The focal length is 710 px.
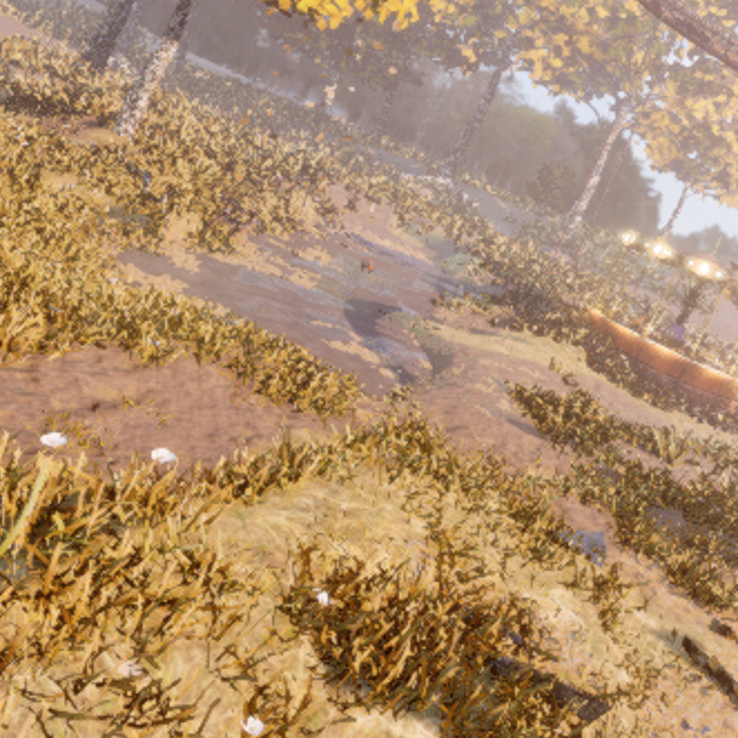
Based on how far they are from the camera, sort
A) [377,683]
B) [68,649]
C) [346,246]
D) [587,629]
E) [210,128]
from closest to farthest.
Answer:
1. [68,649]
2. [377,683]
3. [587,629]
4. [346,246]
5. [210,128]

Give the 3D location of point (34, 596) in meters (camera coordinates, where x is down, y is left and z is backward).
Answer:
(1.38, 2.04, -5.16)

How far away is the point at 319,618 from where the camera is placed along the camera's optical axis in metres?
6.45

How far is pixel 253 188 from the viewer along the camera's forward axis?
31621mm

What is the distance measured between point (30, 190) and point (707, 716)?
16344mm

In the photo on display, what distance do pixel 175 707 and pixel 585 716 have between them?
13.4ft

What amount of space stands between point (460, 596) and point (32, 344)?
5.74 m

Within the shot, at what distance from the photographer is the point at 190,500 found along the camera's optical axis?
286 inches

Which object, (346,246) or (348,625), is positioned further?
(346,246)

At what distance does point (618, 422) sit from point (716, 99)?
196 feet

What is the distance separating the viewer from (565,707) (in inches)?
250

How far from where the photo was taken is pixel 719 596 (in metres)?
9.75

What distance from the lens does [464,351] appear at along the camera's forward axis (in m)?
19.1

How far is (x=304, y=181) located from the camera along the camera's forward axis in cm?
3551

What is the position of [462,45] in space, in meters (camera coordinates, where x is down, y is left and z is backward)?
(-34.53, -10.06, -71.47)

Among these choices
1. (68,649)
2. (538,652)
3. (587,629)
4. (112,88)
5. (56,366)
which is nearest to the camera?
(68,649)

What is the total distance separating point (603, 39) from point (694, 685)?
2526 inches

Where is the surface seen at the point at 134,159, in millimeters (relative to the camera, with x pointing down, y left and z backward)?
(-6480, 6913, -22298)

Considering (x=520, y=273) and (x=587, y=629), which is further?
(x=520, y=273)

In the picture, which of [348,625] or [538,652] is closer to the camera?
[348,625]

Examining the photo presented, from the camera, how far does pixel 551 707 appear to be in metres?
6.61

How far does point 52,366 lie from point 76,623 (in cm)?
452

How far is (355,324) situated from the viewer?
18.9 metres
